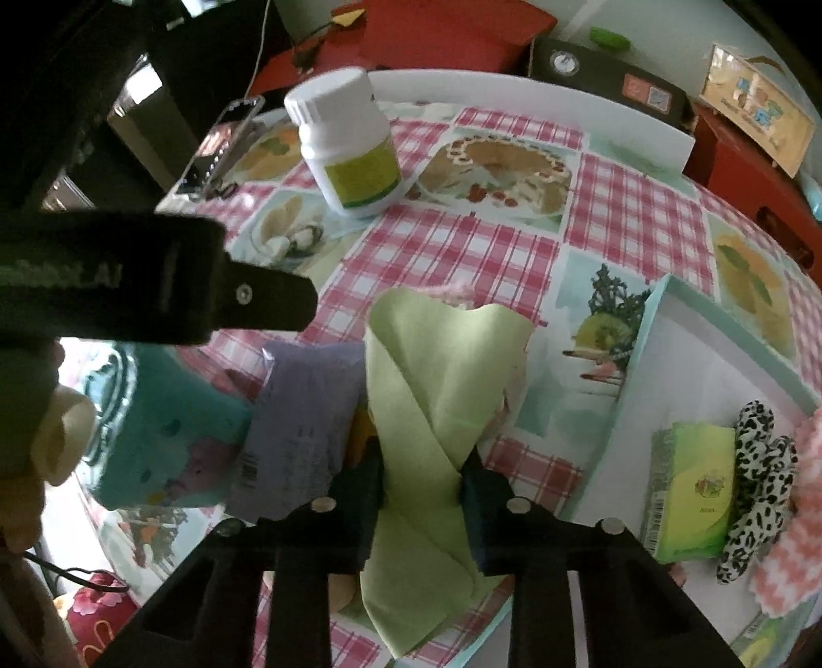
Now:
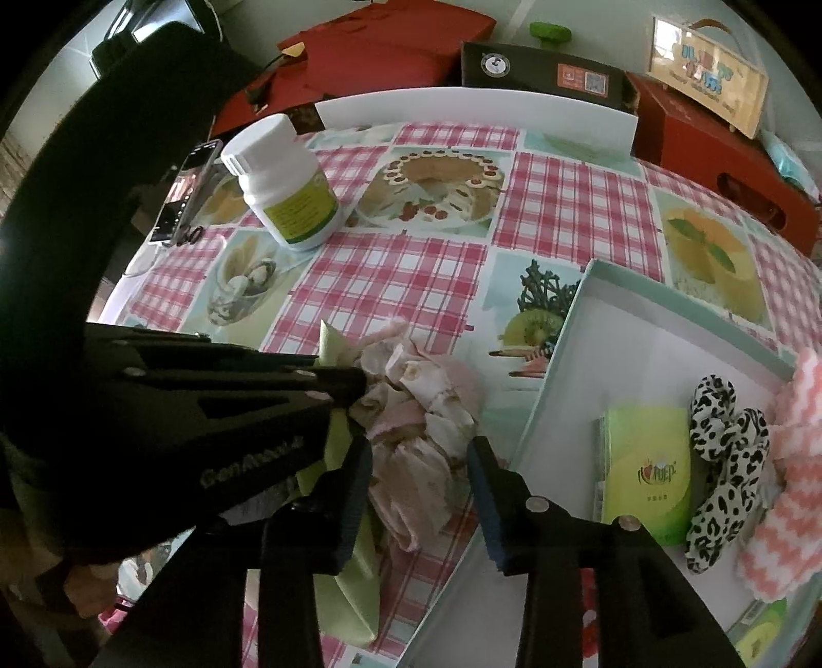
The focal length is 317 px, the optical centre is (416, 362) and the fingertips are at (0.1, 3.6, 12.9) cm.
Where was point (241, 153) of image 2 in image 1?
[312, 100]
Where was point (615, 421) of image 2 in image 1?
[682, 434]
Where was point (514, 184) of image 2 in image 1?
[581, 184]
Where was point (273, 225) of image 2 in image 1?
[331, 185]
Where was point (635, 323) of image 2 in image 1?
[694, 342]
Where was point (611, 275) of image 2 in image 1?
[679, 293]
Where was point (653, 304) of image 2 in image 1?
[711, 327]
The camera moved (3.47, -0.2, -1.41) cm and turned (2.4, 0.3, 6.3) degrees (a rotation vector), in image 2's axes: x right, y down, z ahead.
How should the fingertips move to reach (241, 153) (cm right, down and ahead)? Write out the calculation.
Match in image 1: (312, 100)
Lens distortion: too large to triangulate
Depth ≈ 13.6 cm
Right of the camera ≈ -10.5 cm
Down from the camera ≈ -12.5 cm
From the fingertips = (right, down, depth) − fingertips = (-10.5, -12.5, 13.6) − (0.1, 3.6, 12.9) = (-10.6, -16.1, 0.7) cm
Would the fingertips close on that exact spot? no
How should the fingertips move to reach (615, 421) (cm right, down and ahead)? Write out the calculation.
Match in image 1: (682, 434)
Lens distortion: too large to triangulate
Depth ≈ 11.4 cm
Right of the camera ≈ 8.5 cm
Down from the camera ≈ 2.5 cm
From the fingertips = (right, down, depth) − fingertips = (8.5, 2.5, 11.4) − (0.1, 3.6, 12.9) = (8.4, -1.1, -1.5) cm
Would the fingertips close on that exact spot? no
